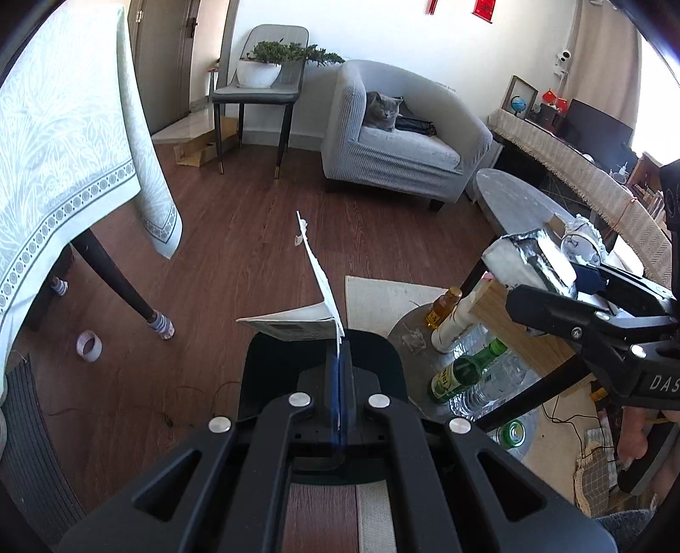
**Question:** dist the pack located at [527, 260] to the grey cat located at [383, 112]? Report lengths in mm.
**Answer:** 980

**Question:** I need to know if the grey cat located at [383, 112] is closer than 2000 mm to the camera.
**Answer:** Yes.

**Question:** Please give distance of the spot at pixel [491, 232] from the armchair located at [404, 141]. Report lengths in mm.
**Answer:** 801

**Question:** I'd like the distance from the camera to the armchair located at [404, 141]. Report lengths in mm.
**Answer:** 941

**Question:** So how far away from us is the spot at pixel [491, 232] in this picture? Report lengths in mm.
**Answer:** 1333

**Question:** Range to the pack located at [527, 260]? Report lengths in mm.
**Answer:** 98

**Question:** camera-to-spot at pixel [311, 113] minus camera-to-spot at pixel [507, 372]? Report lengths in mm.
**Answer:** 1001

